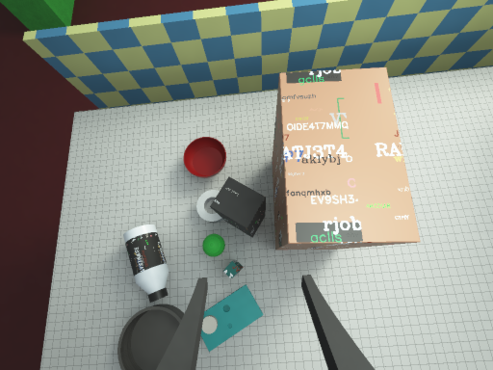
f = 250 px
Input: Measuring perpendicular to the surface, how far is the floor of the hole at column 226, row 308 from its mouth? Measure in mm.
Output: 8 mm
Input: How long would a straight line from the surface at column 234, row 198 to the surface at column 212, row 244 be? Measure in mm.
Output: 138 mm
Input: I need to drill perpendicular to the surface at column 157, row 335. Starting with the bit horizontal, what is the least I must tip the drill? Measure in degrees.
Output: 90 deg
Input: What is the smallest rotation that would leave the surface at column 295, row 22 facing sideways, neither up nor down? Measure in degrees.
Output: 0 deg
